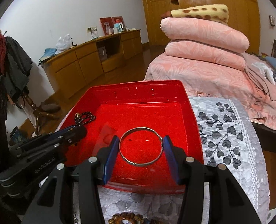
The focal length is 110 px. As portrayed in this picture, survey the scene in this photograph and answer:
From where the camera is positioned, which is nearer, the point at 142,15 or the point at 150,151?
the point at 150,151

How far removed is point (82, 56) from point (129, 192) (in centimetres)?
165.7

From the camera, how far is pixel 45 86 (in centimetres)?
129.4

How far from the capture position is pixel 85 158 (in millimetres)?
210

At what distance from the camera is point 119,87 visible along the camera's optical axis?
285mm

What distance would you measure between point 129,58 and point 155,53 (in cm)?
66.9

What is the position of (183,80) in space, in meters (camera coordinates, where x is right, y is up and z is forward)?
(0.258, 0.179, 0.583)

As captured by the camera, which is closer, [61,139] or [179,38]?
[61,139]

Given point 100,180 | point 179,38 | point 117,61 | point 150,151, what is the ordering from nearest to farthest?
point 100,180 → point 150,151 → point 179,38 → point 117,61

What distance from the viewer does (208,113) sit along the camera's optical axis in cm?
24.0

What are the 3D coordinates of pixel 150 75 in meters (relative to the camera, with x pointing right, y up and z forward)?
(0.078, 0.230, 0.681)

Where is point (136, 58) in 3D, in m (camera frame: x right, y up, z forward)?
(-0.042, 1.153, 2.247)

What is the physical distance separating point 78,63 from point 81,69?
0.100 meters

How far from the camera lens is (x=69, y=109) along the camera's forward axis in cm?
126.9

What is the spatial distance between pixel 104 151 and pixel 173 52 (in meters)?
0.810

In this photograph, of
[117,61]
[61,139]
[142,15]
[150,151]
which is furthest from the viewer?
[142,15]

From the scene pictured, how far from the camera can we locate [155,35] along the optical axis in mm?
3071

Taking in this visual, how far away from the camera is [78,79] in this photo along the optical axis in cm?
138.1

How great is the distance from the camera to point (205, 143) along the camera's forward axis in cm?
18.8

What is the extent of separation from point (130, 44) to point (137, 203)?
2.475 meters

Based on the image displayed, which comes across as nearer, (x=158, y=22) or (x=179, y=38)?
(x=179, y=38)

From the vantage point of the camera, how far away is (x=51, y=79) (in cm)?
121.4

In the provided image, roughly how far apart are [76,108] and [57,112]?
141.7 centimetres
